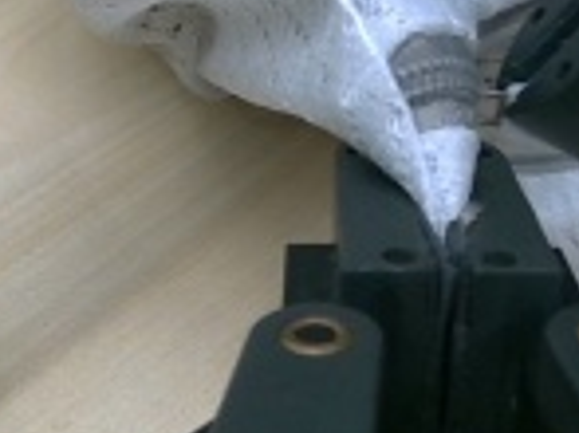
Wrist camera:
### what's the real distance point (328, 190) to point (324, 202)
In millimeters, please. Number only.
3

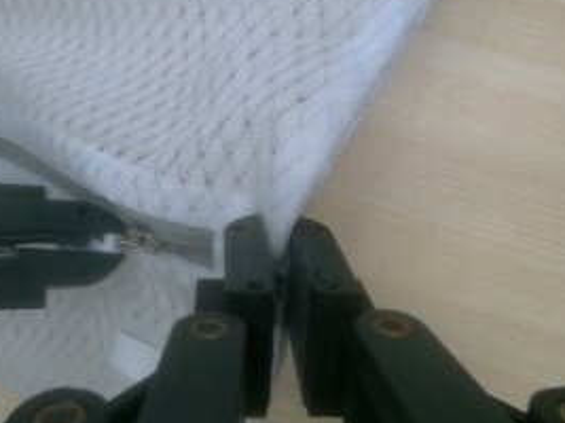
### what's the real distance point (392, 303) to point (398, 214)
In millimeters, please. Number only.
32

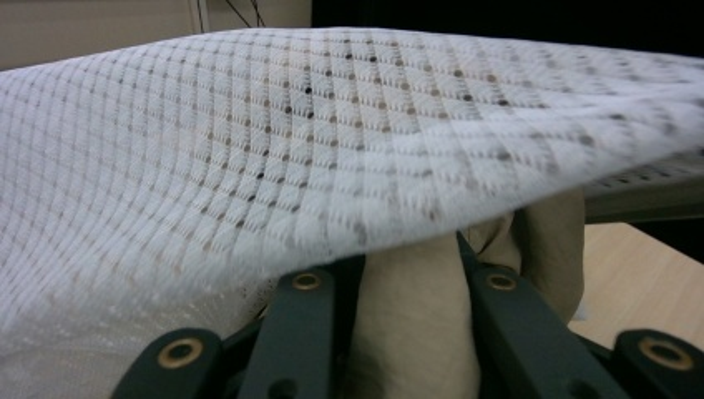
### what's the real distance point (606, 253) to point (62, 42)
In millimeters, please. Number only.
1562

